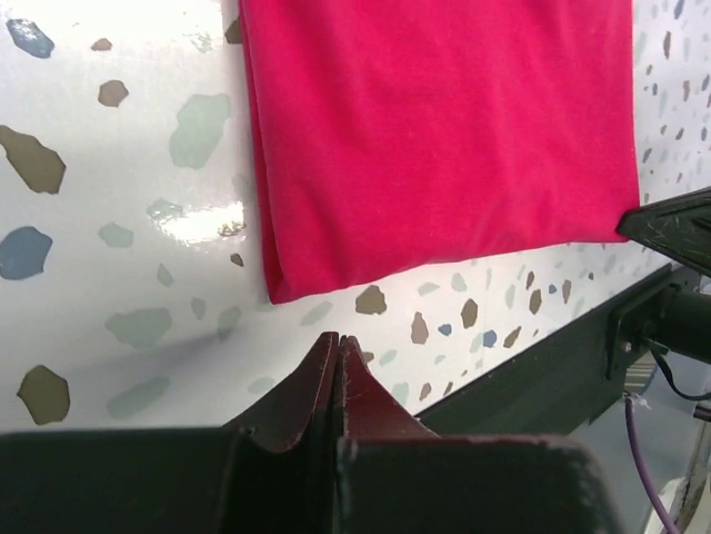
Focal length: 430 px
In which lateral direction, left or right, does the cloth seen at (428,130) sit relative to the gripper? Right
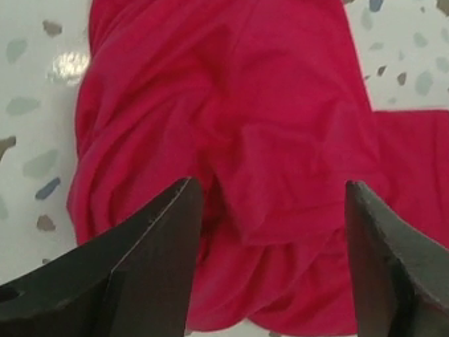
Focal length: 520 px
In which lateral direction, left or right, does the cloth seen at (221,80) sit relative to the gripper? Left
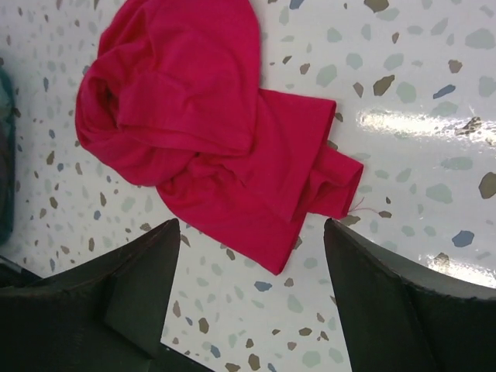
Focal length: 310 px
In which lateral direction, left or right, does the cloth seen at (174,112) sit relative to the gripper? Left
